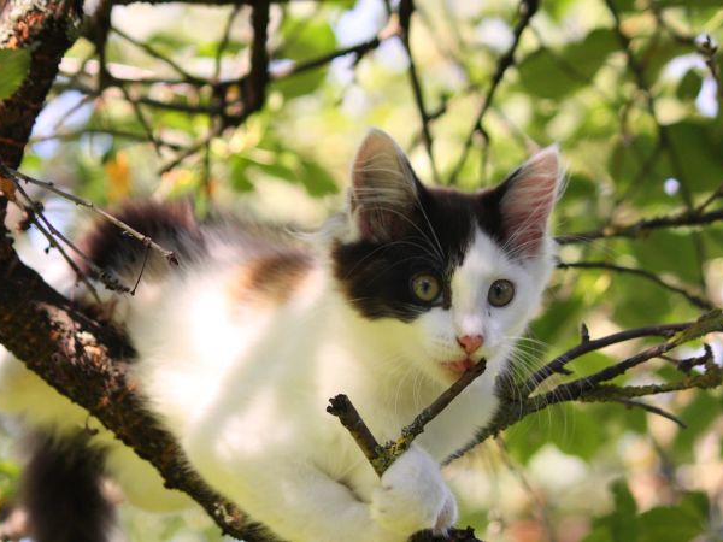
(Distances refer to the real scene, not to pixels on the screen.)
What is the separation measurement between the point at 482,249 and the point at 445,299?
172 mm

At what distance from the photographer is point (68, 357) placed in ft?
6.82

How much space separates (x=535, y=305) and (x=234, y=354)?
727mm

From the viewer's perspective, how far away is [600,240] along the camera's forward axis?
296cm

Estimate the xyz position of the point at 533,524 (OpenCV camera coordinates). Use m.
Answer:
(1.12, 1.66, 6.36)

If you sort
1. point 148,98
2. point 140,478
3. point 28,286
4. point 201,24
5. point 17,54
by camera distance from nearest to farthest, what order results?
point 17,54 → point 28,286 → point 140,478 → point 148,98 → point 201,24

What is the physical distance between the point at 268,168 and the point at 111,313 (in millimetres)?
864

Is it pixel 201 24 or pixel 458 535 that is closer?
pixel 458 535

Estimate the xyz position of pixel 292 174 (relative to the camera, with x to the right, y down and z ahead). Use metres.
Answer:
(-0.23, -0.32, 3.18)

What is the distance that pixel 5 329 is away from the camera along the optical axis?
6.74 ft

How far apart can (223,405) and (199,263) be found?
64 centimetres

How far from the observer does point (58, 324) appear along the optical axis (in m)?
2.07

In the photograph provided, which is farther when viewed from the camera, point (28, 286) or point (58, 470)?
point (58, 470)

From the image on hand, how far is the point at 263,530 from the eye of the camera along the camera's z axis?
2.16 m

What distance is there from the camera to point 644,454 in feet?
22.0

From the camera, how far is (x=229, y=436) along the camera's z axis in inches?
82.4

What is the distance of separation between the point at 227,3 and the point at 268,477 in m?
1.54

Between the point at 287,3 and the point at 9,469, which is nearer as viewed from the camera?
the point at 9,469

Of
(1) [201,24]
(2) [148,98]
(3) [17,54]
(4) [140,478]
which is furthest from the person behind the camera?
(1) [201,24]

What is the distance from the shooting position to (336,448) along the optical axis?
6.80ft

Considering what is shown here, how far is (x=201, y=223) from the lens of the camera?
2910 mm

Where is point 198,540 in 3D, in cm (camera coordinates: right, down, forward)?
(-93, 154, 553)

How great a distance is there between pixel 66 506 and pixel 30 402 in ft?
1.09
